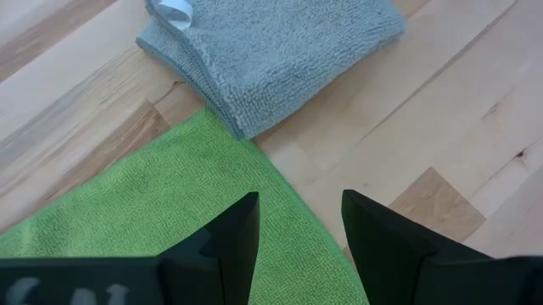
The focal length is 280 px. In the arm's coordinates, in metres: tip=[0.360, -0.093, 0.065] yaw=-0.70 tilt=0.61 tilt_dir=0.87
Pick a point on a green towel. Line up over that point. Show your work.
Green towel: at (127, 215)
Where the gripper would land: (290, 212)
Gap right in the image ≈ -0.109 m
Gap up in the image ≈ -0.001 m
Image right, in the arm's axes = (cos(yaw), sin(yaw)) = (cos(-0.70), sin(-0.70)) = (0.765, -0.644)
Image up, in the arm's axes = (-sin(yaw), cos(yaw)) = (0.644, 0.765)
Move = gap right × image right + gap up × image up = -0.109 × (0.765, -0.644) + (-0.001) × (0.644, 0.765) = (-0.084, 0.069) m
New position = tip + move = (0.360, -0.093) + (-0.084, 0.069) = (0.276, -0.024) m
Distance to move = √((-0.084)² + 0.069²) = 0.109 m
Lined up already (within 0.02 m)? 0.109 ≥ 0.02, so no
